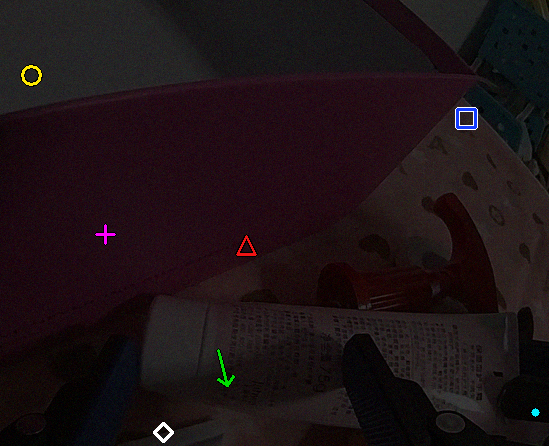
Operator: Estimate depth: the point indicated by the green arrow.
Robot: Roughly 11.7 centimeters from the viewpoint.
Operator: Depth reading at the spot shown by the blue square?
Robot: Maybe 40.9 centimeters.
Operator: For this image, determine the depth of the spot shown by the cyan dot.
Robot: I'd estimate 12.1 centimeters.
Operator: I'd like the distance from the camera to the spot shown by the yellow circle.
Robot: Roughly 18.6 centimeters from the viewpoint.
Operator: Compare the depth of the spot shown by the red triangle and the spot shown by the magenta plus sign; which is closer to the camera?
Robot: The spot shown by the magenta plus sign is nearer the lens.
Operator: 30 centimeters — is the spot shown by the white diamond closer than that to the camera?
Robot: yep
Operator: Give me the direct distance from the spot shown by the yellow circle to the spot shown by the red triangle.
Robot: It's about 15.2 centimeters.
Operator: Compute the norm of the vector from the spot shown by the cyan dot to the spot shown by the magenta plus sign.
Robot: About 15.6 centimeters, straight-line.
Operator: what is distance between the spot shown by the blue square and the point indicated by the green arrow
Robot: approx 40.3 centimeters
